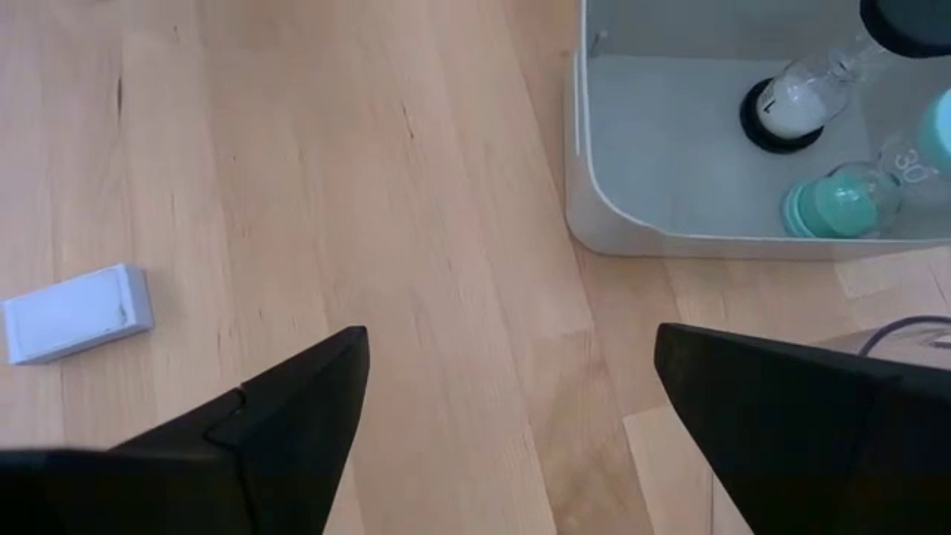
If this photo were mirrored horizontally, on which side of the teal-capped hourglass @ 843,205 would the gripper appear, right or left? right
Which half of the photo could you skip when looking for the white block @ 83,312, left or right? right
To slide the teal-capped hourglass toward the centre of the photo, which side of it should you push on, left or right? right
